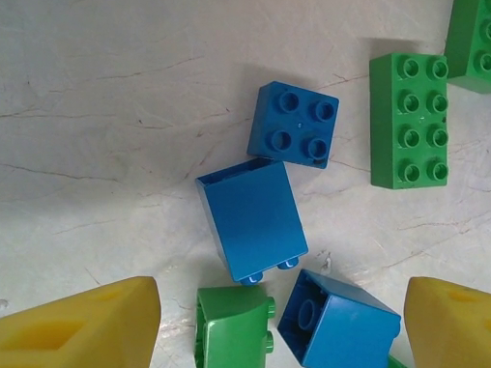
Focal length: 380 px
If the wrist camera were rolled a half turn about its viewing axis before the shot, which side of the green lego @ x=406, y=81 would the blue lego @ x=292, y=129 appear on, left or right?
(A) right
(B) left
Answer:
(A) right
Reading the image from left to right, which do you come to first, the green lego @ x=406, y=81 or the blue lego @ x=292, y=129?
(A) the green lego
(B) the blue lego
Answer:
(B) the blue lego
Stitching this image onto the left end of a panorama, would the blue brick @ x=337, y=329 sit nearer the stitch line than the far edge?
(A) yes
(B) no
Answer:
(A) yes
